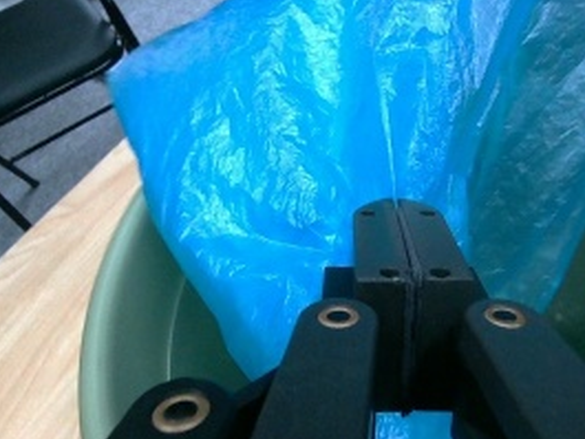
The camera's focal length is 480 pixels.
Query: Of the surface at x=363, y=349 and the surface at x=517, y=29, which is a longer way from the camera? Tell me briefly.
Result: It would be the surface at x=517, y=29.
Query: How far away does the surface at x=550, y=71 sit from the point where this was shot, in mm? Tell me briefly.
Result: It's 126 mm away.
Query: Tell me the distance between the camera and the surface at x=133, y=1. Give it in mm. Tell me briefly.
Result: About 2084 mm.
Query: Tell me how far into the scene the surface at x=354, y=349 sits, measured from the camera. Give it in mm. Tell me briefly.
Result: I'd say 64 mm.
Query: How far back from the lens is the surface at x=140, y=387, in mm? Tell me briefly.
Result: The camera is 140 mm from the surface at x=140, y=387.
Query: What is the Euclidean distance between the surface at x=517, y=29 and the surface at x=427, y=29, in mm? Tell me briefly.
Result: Somewhere around 29 mm.
